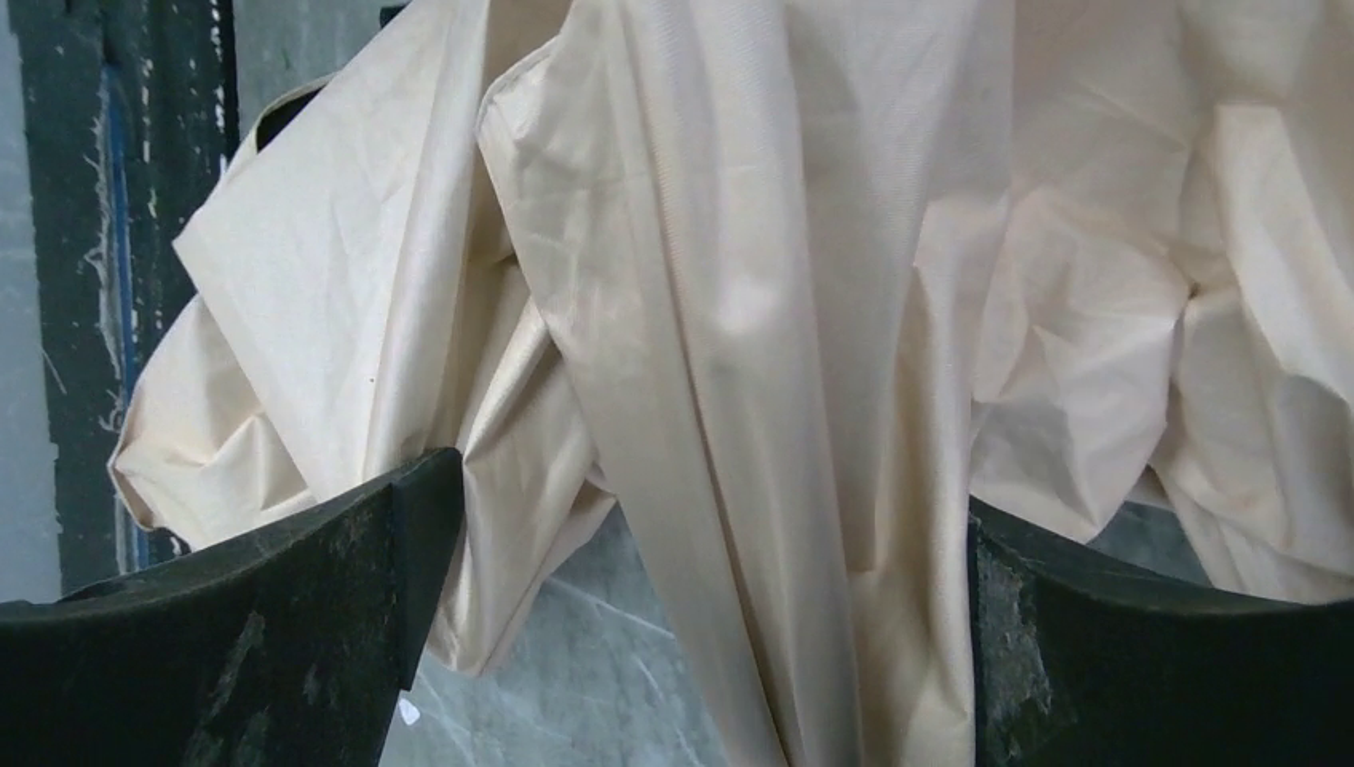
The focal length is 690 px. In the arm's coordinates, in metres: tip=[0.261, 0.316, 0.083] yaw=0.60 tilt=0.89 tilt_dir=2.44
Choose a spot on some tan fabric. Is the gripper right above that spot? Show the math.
Tan fabric: pixel (660, 248)
Spot straight below the gripper: (746, 434)
Error right in the image ≈ 0.023 m (as if seen from straight overhead; perspective puts the point's pixel left of the landing spot)
Error up in the image ≈ 0.037 m
Image right, in the arm's axes = (cos(yaw), sin(yaw)) = (cos(0.60), sin(0.60)) = (0.825, 0.565)
Image up, in the arm's axes = (-sin(yaw), cos(yaw)) = (-0.565, 0.825)
Move = error right × image right + error up × image up = 0.023 × (0.825, 0.565) + 0.037 × (-0.565, 0.825) = (-0.002, 0.044) m
Goal = tip + move = (0.261, 0.316) + (-0.002, 0.044) = (0.259, 0.360) m
Distance to move = √((-0.002)² + 0.044²) = 0.044 m
Lined up (within 0.02 m)? 0.044 ≥ 0.02, so no
